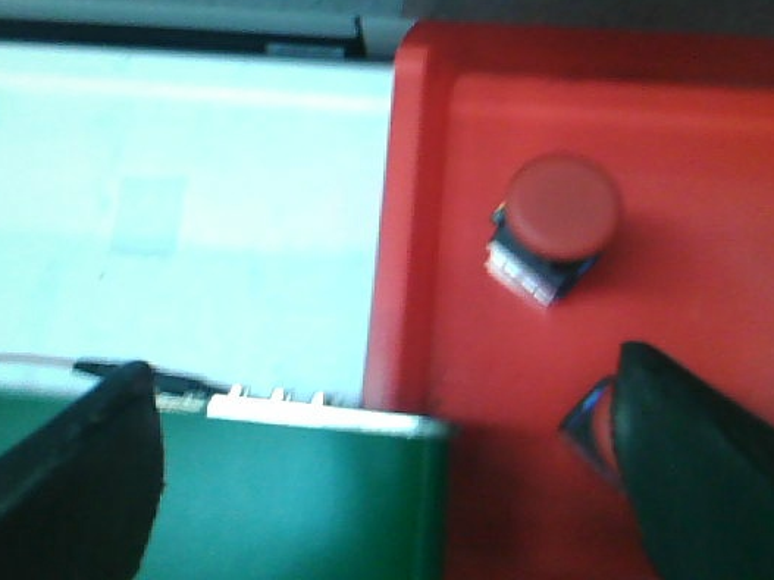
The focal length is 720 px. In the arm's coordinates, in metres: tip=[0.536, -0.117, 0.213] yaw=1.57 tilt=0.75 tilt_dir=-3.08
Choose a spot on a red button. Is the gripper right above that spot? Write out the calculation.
Red button: at (564, 201)
Spot straight below the gripper: (420, 455)
Offset right in the image ~ 0.052 m
Offset up in the image ~ 0.078 m
Image right, in the arm's axes = (cos(yaw), sin(yaw)) = (cos(1.57), sin(1.57)) = (0.001, 1.000)
Image up, in the arm's axes = (-sin(yaw), cos(yaw)) = (-1.000, 0.001)
Move = offset right * image right + offset up * image up = 0.052 * (0.001, 1.000) + 0.078 * (-1.000, 0.001) = (-0.078, 0.052) m
New position = tip + move = (0.536, -0.117) + (-0.078, 0.052) = (0.458, -0.065) m
Length of the move = sqrt((-0.078)**2 + 0.052**2) = 0.094 m
Lined up (within 0.02 m)? 0.094 >= 0.02, so no
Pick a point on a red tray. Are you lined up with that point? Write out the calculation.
Red tray: at (721, 135)
Spot straight below the gripper: (420, 455)
Offset right in the image ~ 0.136 m
Offset up in the image ~ 0.135 m
Image right, in the arm's axes = (cos(yaw), sin(yaw)) = (cos(1.57), sin(1.57)) = (0.001, 1.000)
Image up, in the arm's axes = (-sin(yaw), cos(yaw)) = (-1.000, 0.001)
Move = offset right * image right + offset up * image up = 0.136 * (0.001, 1.000) + 0.135 * (-1.000, 0.001) = (-0.135, 0.136) m
New position = tip + move = (0.536, -0.117) + (-0.135, 0.136) = (0.401, 0.019) m
Length of the move = sqrt((-0.135)**2 + 0.136**2) = 0.192 m
Lined up (within 0.02 m)? 0.192 >= 0.02, so no
